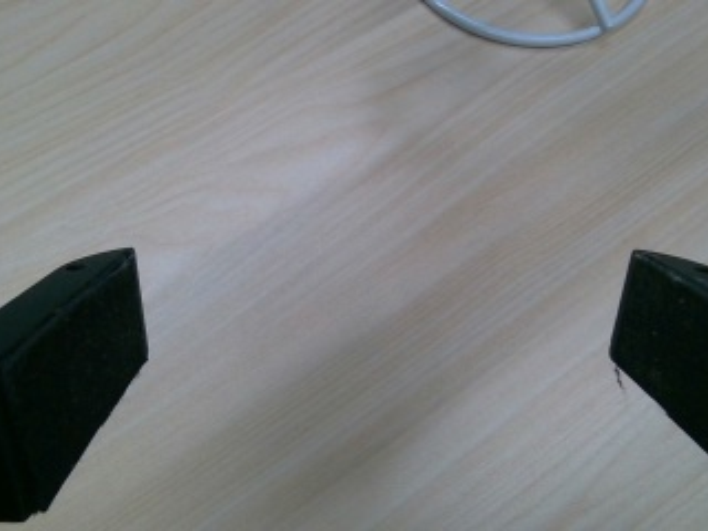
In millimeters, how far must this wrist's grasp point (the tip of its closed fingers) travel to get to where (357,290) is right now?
87

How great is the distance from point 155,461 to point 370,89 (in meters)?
0.184

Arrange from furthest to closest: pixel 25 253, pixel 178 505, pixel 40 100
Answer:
pixel 40 100, pixel 25 253, pixel 178 505

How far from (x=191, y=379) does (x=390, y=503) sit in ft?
0.288

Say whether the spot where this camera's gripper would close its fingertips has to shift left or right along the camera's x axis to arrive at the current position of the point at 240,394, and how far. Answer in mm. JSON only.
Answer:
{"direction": "left", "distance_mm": 52}

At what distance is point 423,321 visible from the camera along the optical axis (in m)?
0.194

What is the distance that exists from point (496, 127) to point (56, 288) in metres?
0.199

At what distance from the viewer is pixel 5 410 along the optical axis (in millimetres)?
57

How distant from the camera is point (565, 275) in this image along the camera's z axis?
0.664 ft

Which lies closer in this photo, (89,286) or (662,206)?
(89,286)

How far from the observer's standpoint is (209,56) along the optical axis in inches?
9.16

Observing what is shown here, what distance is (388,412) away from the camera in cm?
18.3

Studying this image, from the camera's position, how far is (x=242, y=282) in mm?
197

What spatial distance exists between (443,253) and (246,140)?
102 mm

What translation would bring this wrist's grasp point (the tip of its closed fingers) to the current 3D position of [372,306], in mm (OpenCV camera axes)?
(0, 15, 84)

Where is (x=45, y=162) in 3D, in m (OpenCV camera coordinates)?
(-0.139, -0.046, 0.212)

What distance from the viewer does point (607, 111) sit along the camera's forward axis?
22.8 centimetres

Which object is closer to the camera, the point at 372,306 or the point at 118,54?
the point at 372,306

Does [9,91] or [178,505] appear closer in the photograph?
[178,505]

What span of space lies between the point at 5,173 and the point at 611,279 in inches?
10.54

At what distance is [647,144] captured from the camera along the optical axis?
223 mm

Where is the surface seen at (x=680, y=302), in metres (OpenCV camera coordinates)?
(0.053, 0.006, 0.079)

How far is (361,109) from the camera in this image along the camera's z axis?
8.86 inches

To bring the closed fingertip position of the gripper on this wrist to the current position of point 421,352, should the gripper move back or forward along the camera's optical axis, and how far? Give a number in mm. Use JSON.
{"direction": "forward", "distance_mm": 79}

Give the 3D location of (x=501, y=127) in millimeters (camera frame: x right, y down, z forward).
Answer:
(68, -64, 224)

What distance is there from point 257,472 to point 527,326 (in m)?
0.119

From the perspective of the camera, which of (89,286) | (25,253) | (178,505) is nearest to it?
(89,286)
